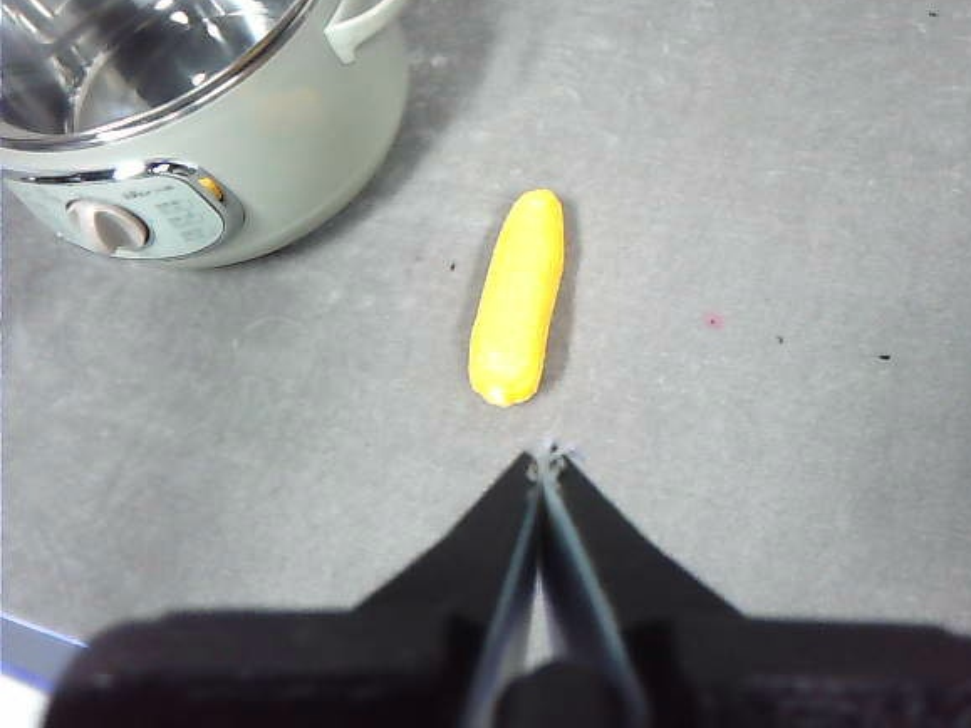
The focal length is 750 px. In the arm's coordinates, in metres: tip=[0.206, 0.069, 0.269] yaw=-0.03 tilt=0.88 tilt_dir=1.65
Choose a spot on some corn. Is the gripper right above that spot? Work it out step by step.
Corn: pixel (517, 297)
Where the gripper would land: (615, 636)
Offset right in the image ≈ -0.046 m
Offset up in the image ≈ 0.165 m
Image right, in the arm's axes = (cos(yaw), sin(yaw)) = (cos(-0.03), sin(-0.03)) = (1.000, -0.030)
Image up, in the arm's axes = (-sin(yaw), cos(yaw)) = (0.030, 1.000)
Move = offset right · image right + offset up · image up = -0.046 · (1.000, -0.030) + 0.165 · (0.030, 1.000) = (-0.041, 0.166) m
Goal = tip + move = (0.206, 0.069) + (-0.041, 0.166) = (0.165, 0.235) m
Length of the move = √((-0.041)² + 0.166²) = 0.171 m
Lined up (within 0.02 m)? 0.171 ≥ 0.02, so no
